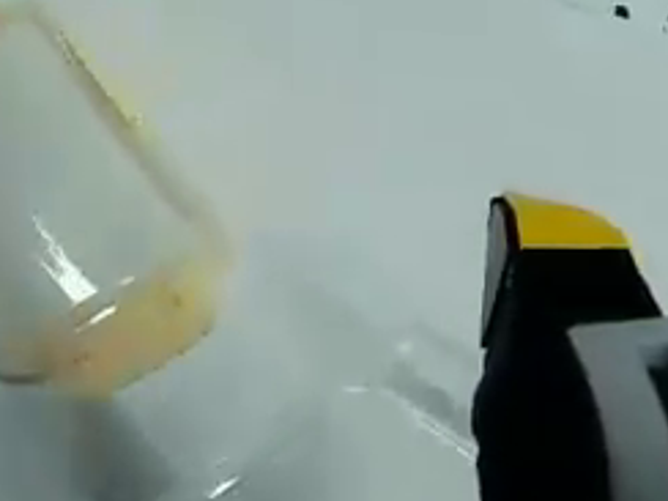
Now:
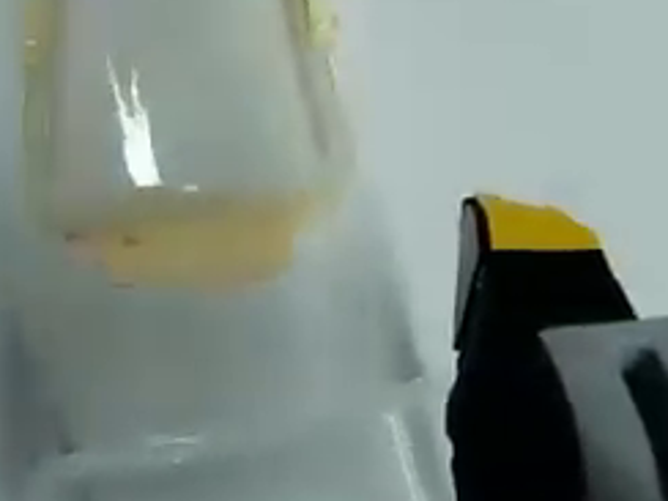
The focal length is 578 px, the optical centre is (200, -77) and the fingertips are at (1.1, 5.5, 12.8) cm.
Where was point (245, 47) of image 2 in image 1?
[85, 163]
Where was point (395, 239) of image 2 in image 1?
[296, 253]
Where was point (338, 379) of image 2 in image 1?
[313, 373]
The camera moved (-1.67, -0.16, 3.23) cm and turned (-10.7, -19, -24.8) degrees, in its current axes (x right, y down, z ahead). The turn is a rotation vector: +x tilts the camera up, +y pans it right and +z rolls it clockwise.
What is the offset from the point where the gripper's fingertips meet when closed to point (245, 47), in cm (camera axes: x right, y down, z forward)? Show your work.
Same point in image 1: (85, 163)
Lens distortion: too large to triangulate
Estimated depth ≈ 21.9 cm
Right of the camera = (x - centre x) * depth / focal length = (245 - 200) * 21.9 / 578 = 1.7 cm
Down from the camera = (y - centre y) * depth / focal length = (47 - (-77)) * 21.9 / 578 = 4.7 cm
Offset = (right, down, depth) - fingertips = (1.7, 4.7, 21.9) - (1.1, 5.5, 12.8) = (0.6, -0.8, 9.1) cm
If I closed now, would that point be between the fingertips? no
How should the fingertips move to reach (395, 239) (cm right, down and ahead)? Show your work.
Same point in image 1: (296, 253)
Lens distortion: too large to triangulate
Estimated depth ≈ 16.8 cm
Right of the camera ≈ 6.7 cm
Down from the camera ≈ 10.8 cm
Offset = (right, down, depth) - fingertips = (6.7, 10.8, 16.8) - (1.1, 5.5, 12.8) = (5.6, 5.3, 4.0) cm
If I closed now, would that point be between the fingertips? no
